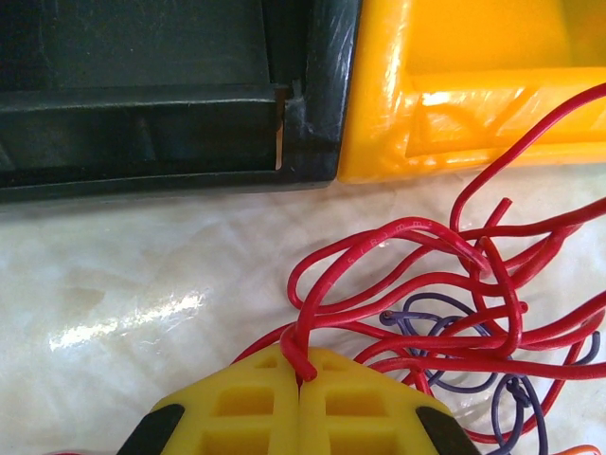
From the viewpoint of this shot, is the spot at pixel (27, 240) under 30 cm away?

yes

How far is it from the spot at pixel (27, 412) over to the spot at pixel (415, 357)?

roughly 11.2 cm

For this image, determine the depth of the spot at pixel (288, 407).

roughly 6.5 cm

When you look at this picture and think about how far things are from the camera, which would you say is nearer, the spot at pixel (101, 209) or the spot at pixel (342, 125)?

the spot at pixel (342, 125)

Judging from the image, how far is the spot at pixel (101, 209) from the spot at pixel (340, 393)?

roughly 9.2 cm

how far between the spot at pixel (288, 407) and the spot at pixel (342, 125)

roughly 6.0 cm

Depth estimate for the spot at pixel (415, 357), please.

roughly 9.8 cm

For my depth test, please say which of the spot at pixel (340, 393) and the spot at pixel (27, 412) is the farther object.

the spot at pixel (27, 412)

